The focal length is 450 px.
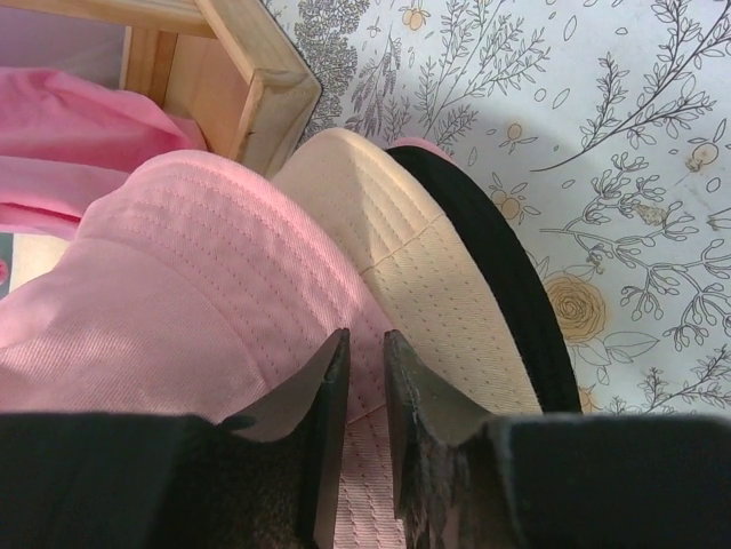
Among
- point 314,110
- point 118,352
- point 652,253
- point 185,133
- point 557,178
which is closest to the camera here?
point 118,352

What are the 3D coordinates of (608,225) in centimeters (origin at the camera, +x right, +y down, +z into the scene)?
(12.0, -2.7, 22.3)

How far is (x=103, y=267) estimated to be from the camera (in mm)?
146

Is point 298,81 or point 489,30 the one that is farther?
point 298,81

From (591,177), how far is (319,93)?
215mm

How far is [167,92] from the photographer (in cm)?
51.9

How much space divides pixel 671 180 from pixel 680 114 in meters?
0.028

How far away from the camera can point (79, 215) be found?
255 millimetres

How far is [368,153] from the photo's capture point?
6.62 inches

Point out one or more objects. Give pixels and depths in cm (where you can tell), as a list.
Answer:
- black hat [503, 263]
- pink brim [216, 275]: 14.8 cm
- wooden rack [244, 80]

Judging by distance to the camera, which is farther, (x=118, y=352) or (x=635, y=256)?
(x=635, y=256)

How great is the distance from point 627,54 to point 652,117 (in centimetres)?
3.1

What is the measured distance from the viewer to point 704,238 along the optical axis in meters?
0.197

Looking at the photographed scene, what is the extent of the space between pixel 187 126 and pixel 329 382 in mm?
455

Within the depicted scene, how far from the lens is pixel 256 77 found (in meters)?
0.313

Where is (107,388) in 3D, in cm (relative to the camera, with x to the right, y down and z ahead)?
(-7.2, 3.0, 12.1)

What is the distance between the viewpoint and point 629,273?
0.221 meters

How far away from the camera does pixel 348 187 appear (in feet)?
0.555
